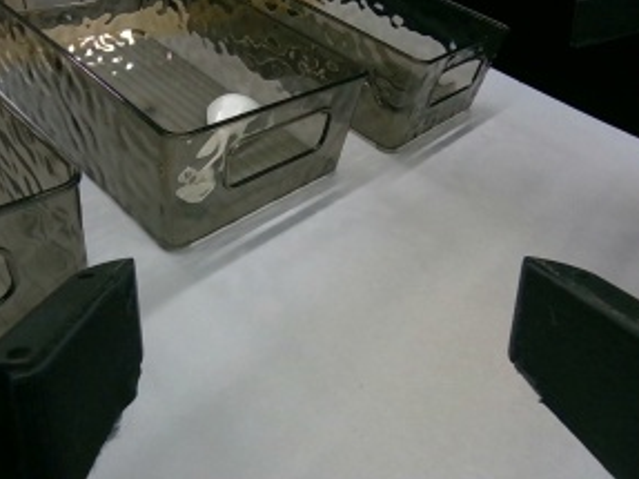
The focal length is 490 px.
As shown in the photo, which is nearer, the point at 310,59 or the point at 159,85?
the point at 310,59

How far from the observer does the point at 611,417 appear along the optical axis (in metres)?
0.076

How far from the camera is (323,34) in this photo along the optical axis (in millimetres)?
372

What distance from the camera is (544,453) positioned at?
0.230 meters

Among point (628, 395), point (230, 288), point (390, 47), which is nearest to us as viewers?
point (628, 395)

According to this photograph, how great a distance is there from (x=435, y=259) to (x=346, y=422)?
0.433 ft

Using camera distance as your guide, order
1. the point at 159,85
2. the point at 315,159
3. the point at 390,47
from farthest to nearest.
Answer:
the point at 159,85 > the point at 390,47 > the point at 315,159

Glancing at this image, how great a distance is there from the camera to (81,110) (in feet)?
0.852

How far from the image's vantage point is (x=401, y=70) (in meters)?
0.347

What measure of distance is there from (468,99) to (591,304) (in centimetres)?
41.9

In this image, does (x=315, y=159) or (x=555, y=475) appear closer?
(x=555, y=475)

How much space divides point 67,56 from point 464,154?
0.305 metres

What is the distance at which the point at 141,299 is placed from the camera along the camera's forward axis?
237 millimetres

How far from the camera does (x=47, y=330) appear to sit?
0.221ft

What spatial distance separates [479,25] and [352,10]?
14.1 cm

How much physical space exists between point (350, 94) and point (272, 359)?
169 millimetres

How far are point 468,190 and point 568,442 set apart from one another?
7.66 inches

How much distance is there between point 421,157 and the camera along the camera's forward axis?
396 millimetres

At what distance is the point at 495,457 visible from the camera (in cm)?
22.2

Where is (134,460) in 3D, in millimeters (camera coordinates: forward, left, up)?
(183, 73, -87)

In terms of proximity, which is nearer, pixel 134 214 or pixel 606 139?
pixel 134 214

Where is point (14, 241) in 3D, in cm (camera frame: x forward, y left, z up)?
(17.2, 11.3, -0.1)

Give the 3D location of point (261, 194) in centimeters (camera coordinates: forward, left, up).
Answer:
(29.5, 3.6, 2.7)
